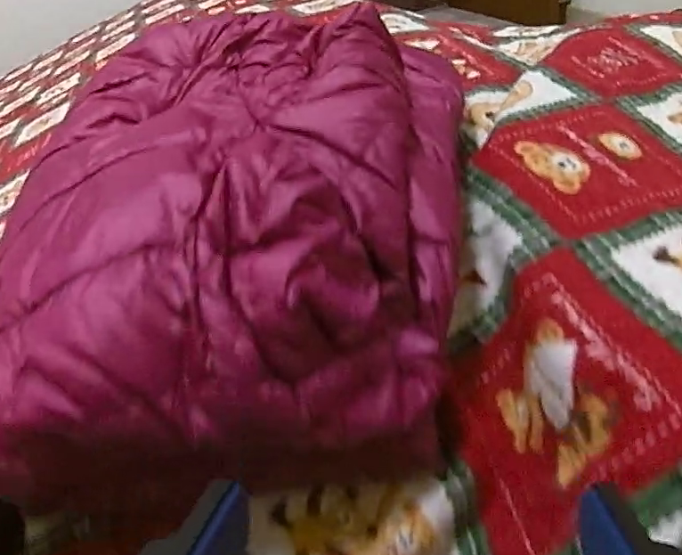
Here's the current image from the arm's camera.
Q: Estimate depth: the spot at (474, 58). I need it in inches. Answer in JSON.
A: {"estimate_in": 14.7}
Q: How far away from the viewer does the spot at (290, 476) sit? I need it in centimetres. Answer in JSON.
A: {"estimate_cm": 16.6}
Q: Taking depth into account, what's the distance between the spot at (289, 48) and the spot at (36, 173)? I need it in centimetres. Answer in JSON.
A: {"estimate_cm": 14.1}
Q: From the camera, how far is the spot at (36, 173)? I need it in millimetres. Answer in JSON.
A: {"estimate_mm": 242}
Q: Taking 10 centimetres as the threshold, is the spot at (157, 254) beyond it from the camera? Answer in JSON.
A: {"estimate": true}
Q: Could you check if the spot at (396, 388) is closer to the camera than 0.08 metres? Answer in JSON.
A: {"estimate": false}
